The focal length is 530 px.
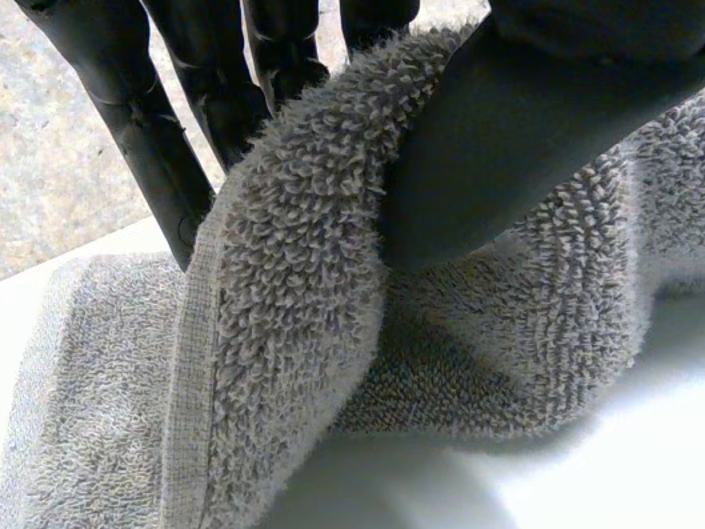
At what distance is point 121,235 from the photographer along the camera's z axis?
66.0 cm

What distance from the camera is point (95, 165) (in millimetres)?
661

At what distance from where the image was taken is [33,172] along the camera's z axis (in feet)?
2.08

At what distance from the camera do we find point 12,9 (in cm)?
58.8

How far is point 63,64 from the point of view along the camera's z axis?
2.032 ft

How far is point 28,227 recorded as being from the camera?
64.7 cm

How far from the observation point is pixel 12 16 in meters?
0.59

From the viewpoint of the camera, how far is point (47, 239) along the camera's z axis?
65.9 cm
